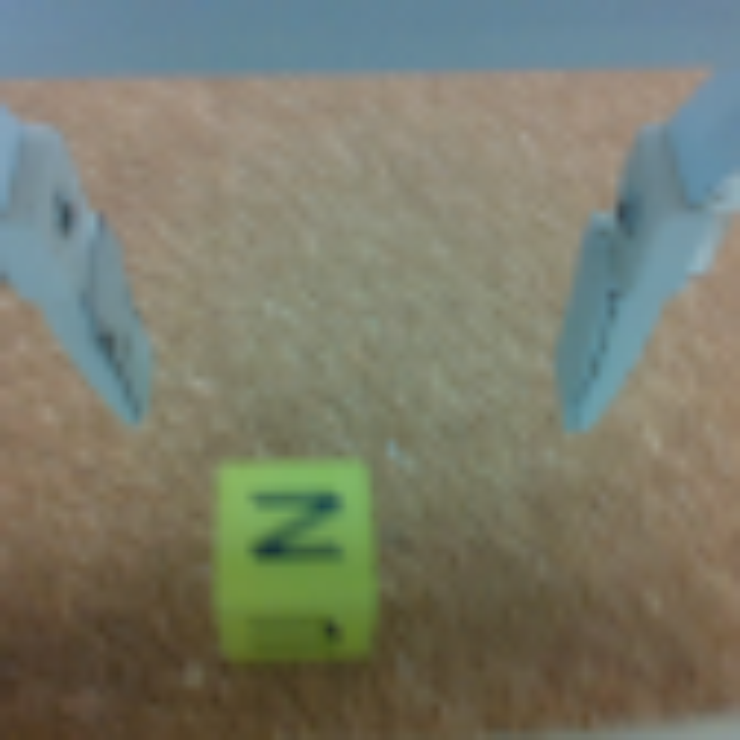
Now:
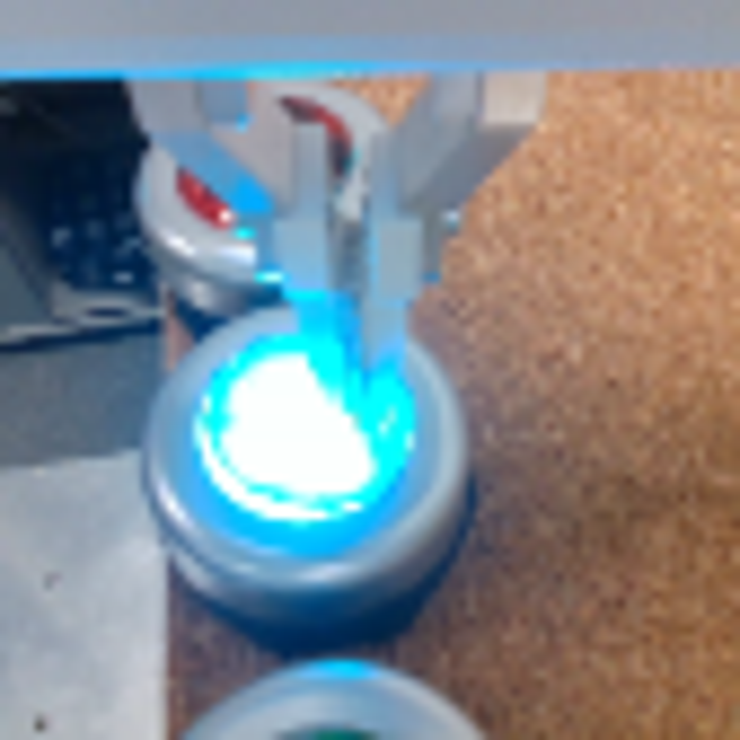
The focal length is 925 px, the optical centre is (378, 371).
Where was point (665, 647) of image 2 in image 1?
[112, 500]
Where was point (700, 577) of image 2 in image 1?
[157, 452]
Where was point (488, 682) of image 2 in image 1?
out of view
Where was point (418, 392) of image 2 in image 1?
out of view
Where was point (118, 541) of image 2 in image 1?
out of view
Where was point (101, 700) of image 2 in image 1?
out of view
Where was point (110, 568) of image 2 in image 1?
out of view
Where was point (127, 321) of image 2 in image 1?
out of view
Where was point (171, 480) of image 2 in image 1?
out of view
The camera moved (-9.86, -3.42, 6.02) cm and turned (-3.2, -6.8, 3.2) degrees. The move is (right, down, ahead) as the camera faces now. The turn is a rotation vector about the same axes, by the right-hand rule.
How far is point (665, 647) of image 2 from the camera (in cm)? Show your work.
In image 1: (112, 500)
Lens distortion: small
Corrected for the turn = (112, 500) rotated by (3.2, 6.8, -3.2) degrees = (235, 456)
Disparity in x = 235 - 665 = -430 px
Pixels from centre = 235 - 378 = -143 px
Depth = (focal length × move right - pixels from centre × move ahead) / disparity = (925 × (-9.86) - (-143) × 6.02) / (-430) = (-9120.5 - (-860.86)) / (-430) = -8259.64 / (-430) = 19.2 cm
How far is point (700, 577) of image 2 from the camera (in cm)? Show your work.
In image 1: (157, 452)
Lens distortion: small
Corrected for the turn = (157, 452) rotated by (3.2, 6.8, -3.2) degrees = (274, 408)
Disparity in x = 274 - 700 = -426 px
Pixels from centre = 274 - 378 = -104 px
Depth = (focal length × move right - pixels from centre × move ahead) / disparity = (925 × (-9.86) - (-104) × 6.02) / (-426) = (-9120.5 - (-626.08)) / (-426) = -8494.42 / (-426) = 19.9 cm
